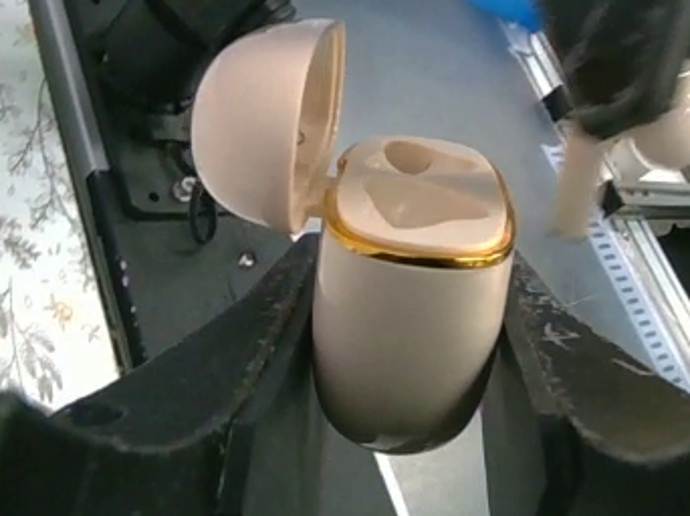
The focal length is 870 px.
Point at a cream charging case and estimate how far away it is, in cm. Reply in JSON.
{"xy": [408, 202], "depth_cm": 9.9}
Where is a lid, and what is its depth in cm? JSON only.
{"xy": [265, 105], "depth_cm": 10.0}
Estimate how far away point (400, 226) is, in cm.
9.5
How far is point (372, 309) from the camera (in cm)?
9.3
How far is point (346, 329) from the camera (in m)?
0.096
